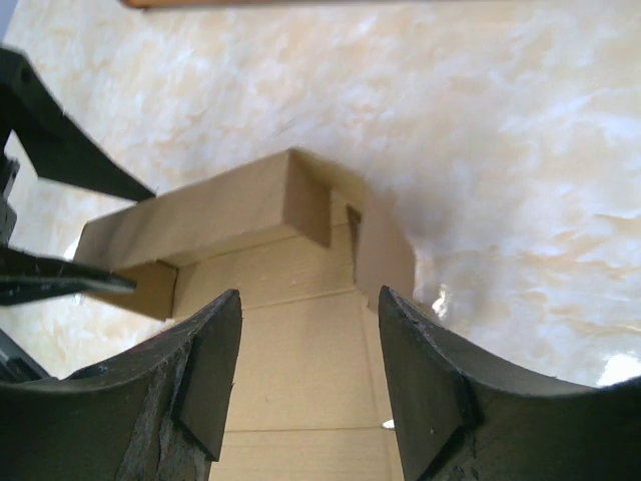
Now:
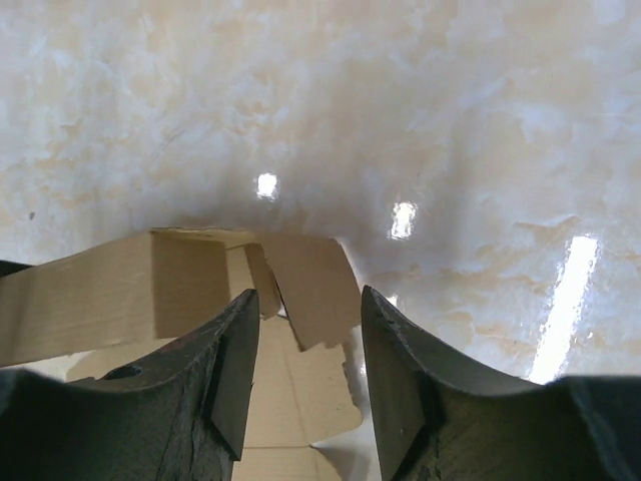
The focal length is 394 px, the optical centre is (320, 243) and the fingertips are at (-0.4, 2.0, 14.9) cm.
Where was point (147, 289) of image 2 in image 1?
[280, 187]
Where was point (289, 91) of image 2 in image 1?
[398, 97]
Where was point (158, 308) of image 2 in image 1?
[287, 200]
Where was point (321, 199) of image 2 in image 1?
[413, 185]
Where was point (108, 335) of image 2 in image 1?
[234, 227]
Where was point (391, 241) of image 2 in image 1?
[474, 223]
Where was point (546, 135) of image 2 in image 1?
[627, 142]
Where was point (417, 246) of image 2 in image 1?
[498, 229]
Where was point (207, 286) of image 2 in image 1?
[317, 210]
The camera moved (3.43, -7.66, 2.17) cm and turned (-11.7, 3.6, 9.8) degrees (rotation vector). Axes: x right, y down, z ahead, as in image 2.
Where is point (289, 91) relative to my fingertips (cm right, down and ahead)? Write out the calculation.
In image 1: (398, 97)
Lens distortion: small
Corrected for the turn = (398, 97) rotated by (11.7, -3.6, -9.8) degrees = (344, -12)
Disparity in y = -12 - 91 = -103 px
Pixels from centre = -12 - 243 = -255 px
Depth = (focal length * move down - pixels from centre * move ahead) / disparity = (394 * (-7.66) - (-255) * 2.17) / (-103) = (-3018.04 - (-553.35)) / (-103) = -2464.69 / (-103) = 23.9 cm
Right of the camera = (x - centre x) * depth / focal length = (289 - 320) * 23.9 / 394 = -1.9 cm
Down from the camera = (y - centre y) * depth / focal length = (91 - 243) * 23.9 / 394 = -9.2 cm
From the fingertips = (right, down, depth) - fingertips = (-1.9, -9.2, 23.9) - (-0.4, 2.0, 14.9) = (-1.5, -11.2, 9.0) cm
Between the fingers? no
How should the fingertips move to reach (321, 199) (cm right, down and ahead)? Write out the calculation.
In image 1: (413, 185)
Lens distortion: small
Corrected for the turn = (413, 185) rotated by (11.7, -3.6, -9.8) degrees = (373, 87)
Disparity in y = 87 - 199 = -112 px
Pixels from centre = 87 - 243 = -156 px
Depth = (focal length * move down - pixels from centre * move ahead) / disparity = (394 * (-7.66) - (-156) * 2.17) / (-112) = (-3018.04 - (-338.52)) / (-112) = -2679.52 / (-112) = 23.9 cm
Right of the camera = (x - centre x) * depth / focal length = (321 - 320) * 23.9 / 394 = 0.1 cm
Down from the camera = (y - centre y) * depth / focal length = (199 - 243) * 23.9 / 394 = -2.7 cm
From the fingertips = (right, down, depth) - fingertips = (0.1, -2.7, 23.9) - (-0.4, 2.0, 14.9) = (0.5, -4.7, 9.0) cm
Between the fingers? no
